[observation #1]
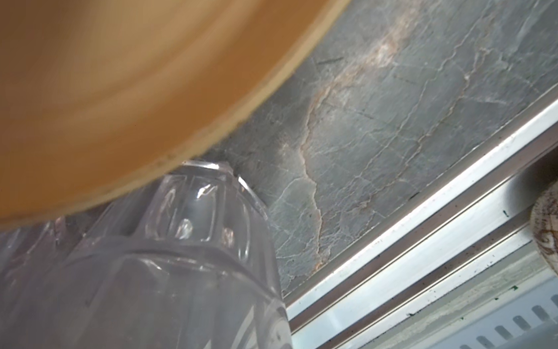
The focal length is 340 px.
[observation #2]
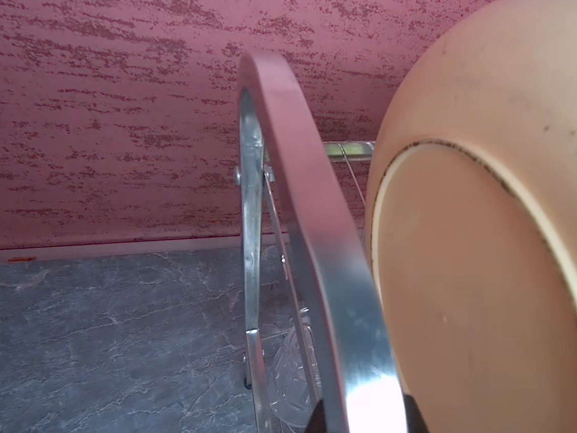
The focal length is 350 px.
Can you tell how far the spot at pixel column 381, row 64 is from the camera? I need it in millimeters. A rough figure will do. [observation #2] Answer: The spot at pixel column 381, row 64 sits 400mm from the camera.
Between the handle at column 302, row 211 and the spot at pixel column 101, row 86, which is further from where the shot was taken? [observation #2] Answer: Between the handle at column 302, row 211 and the spot at pixel column 101, row 86, the one that lies farther from the camera is the spot at pixel column 101, row 86.
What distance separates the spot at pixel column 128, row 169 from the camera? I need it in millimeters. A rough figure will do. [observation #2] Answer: The spot at pixel column 128, row 169 is at a depth of 481mm.
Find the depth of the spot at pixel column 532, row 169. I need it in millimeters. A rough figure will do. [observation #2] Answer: Measured from the camera, the spot at pixel column 532, row 169 is 69mm away.
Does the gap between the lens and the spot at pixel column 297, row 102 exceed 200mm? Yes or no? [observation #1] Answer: No.
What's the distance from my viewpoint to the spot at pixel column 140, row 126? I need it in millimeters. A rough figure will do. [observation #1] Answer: The depth of the spot at pixel column 140, row 126 is 72mm.
